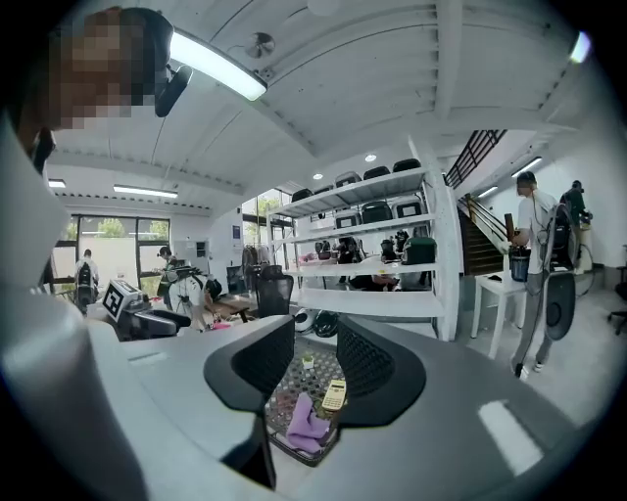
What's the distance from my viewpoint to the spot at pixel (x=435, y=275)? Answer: Its depth is about 141.6 centimetres.
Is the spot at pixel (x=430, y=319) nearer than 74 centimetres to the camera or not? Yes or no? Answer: No.
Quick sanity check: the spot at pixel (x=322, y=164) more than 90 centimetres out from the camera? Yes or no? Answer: Yes.
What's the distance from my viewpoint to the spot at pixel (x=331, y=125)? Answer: Its depth is about 169.7 centimetres.
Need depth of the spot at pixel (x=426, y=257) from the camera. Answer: Depth: 111.8 centimetres.
